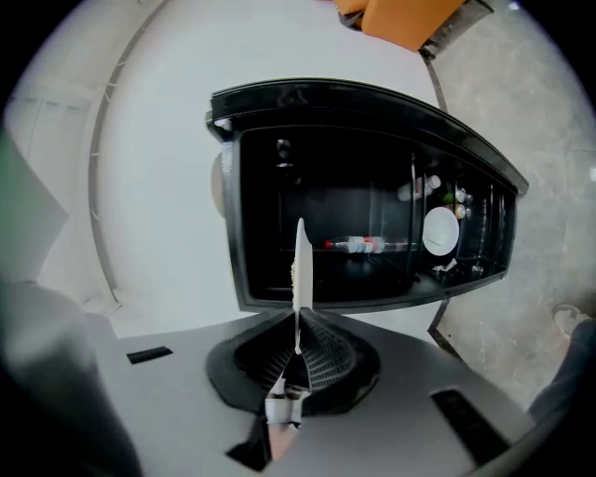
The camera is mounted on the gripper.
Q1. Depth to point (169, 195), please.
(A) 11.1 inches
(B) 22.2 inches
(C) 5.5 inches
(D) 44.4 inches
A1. B

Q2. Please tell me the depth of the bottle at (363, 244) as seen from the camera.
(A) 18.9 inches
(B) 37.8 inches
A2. A

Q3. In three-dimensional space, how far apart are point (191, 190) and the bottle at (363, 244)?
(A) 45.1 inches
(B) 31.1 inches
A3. B

